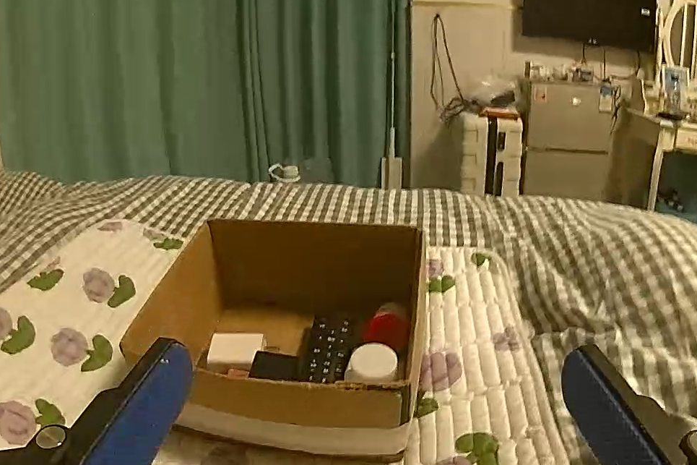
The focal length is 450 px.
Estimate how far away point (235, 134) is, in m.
2.33
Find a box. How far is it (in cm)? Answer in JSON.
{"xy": [264, 278], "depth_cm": 46.8}
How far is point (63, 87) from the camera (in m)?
1.07
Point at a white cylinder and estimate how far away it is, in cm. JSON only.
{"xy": [373, 363], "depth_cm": 29.5}
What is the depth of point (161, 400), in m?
0.08
